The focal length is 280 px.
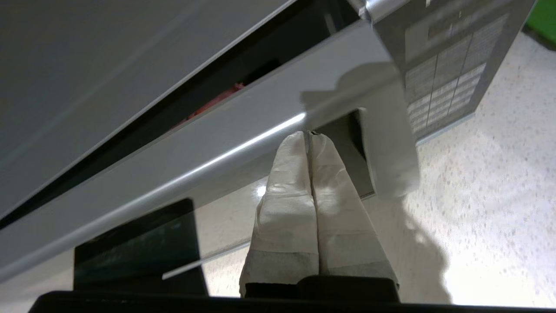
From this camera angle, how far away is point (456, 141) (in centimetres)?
33.0

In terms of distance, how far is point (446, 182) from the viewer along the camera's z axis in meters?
0.325

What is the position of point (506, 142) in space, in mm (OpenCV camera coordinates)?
(257, -17, 309)

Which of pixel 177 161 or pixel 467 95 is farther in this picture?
pixel 467 95

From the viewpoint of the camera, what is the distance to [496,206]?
0.300m

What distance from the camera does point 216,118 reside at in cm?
13.4

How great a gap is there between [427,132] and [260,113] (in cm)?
24.4

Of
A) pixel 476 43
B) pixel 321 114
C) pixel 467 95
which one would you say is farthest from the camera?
pixel 467 95

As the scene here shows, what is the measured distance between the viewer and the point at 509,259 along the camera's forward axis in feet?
0.938

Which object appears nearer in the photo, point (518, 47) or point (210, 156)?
point (210, 156)

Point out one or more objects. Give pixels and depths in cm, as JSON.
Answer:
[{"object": "keypad panel", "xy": [442, 91], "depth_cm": 22.1}]

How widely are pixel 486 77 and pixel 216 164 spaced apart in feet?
0.769

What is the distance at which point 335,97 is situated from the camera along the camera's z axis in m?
0.113

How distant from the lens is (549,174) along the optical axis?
0.942 ft

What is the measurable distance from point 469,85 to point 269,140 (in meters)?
0.200

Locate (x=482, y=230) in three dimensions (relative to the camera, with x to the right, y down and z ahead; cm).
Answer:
(22.4, 8.0, 30.1)

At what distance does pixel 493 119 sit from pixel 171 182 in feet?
1.166

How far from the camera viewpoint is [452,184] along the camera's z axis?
1.058 ft
